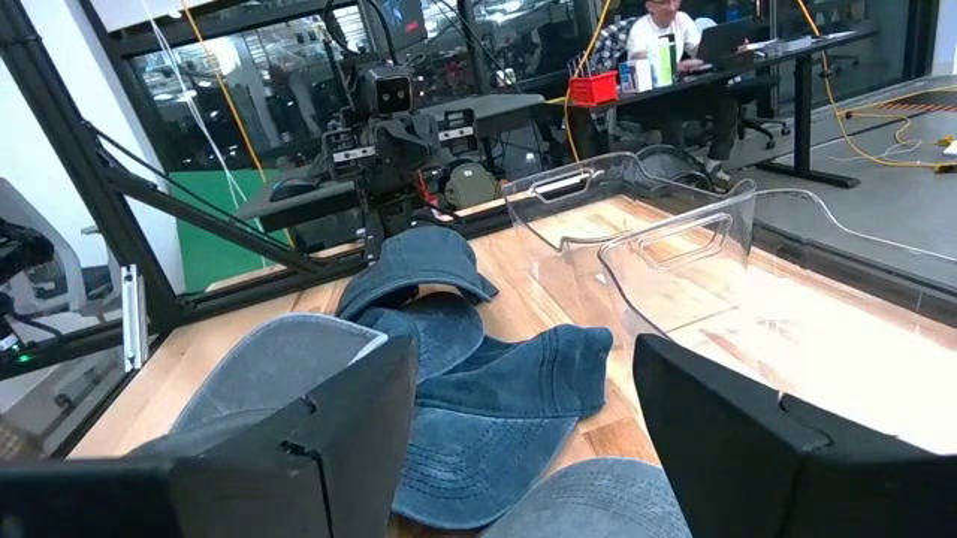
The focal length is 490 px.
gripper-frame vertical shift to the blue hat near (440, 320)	Down: 13.7 cm.
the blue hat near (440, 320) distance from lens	42.8 cm.
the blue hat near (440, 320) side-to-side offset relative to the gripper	Left: 5.3 cm.
